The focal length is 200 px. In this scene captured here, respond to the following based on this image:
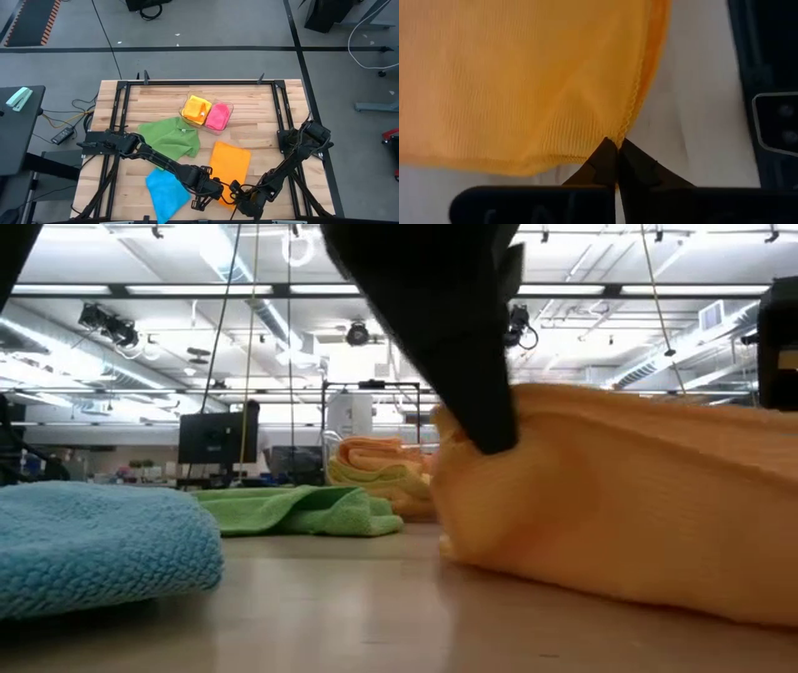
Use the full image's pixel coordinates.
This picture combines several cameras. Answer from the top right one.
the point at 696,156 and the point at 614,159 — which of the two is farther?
the point at 696,156

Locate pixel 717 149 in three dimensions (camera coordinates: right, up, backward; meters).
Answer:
(0.098, -0.031, -0.167)

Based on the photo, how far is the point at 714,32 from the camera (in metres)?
0.162

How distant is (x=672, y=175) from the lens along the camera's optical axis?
65 mm

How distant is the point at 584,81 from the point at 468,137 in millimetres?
92

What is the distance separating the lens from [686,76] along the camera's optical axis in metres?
0.161

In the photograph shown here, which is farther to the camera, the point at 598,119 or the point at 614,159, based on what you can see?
the point at 598,119

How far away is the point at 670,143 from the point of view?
0.534ft

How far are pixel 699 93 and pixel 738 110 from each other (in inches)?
1.49

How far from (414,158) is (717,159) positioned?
0.762 feet

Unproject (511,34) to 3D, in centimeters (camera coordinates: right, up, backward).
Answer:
(-6.3, 5.7, -14.3)

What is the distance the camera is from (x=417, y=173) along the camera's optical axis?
14.5 cm

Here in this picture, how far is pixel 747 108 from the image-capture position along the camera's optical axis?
0.166m

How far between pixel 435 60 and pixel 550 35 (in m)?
0.082

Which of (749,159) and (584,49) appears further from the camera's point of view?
(749,159)

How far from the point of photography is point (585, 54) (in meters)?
0.147

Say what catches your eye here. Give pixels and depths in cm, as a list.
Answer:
- orange cloth [524,81]: 14.7 cm

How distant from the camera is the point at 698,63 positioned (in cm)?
16.2
